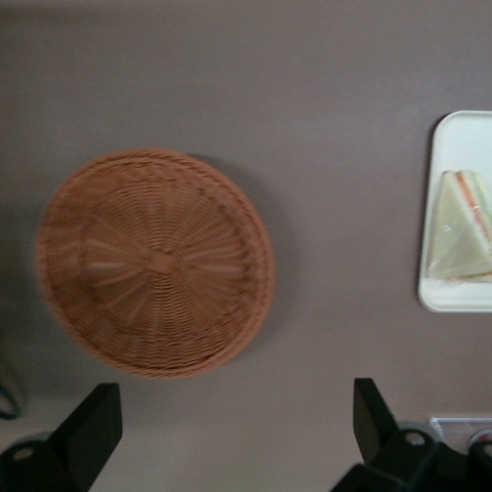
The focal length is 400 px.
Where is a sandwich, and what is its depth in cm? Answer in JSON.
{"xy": [470, 250], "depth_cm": 53.0}
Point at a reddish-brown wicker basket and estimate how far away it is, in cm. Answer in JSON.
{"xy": [157, 263], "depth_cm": 52.7}
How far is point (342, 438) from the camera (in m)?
0.616
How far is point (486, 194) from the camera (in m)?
0.524
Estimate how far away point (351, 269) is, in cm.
54.9
